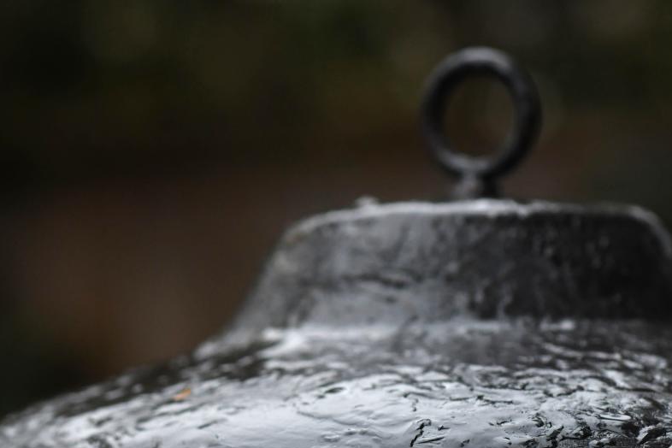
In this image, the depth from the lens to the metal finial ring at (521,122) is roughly 19.2 inches.
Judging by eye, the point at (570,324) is 17.9 inches from the camera.
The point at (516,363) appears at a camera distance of 16.7 inches.
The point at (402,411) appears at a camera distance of 15.9 inches.
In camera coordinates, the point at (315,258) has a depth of 19.0 inches.
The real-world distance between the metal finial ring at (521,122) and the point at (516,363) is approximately 3.5 inches.
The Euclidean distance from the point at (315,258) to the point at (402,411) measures 3.5 inches.
